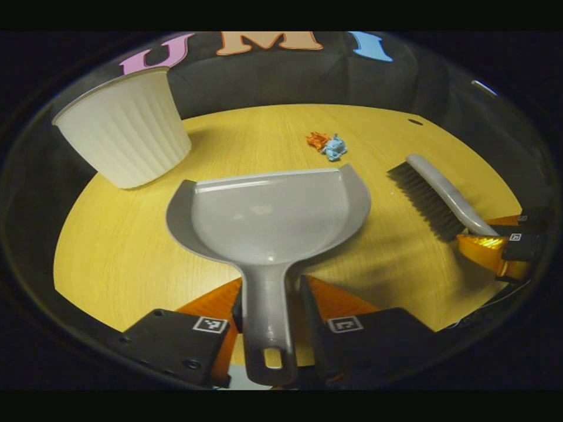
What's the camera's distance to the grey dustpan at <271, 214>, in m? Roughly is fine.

0.19 m

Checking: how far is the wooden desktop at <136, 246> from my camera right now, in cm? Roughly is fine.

18 cm

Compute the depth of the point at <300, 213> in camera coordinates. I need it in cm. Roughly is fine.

19 cm

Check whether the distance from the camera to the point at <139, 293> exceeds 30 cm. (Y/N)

N

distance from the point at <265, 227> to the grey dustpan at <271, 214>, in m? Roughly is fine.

0.02 m

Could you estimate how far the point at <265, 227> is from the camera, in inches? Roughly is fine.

7 in

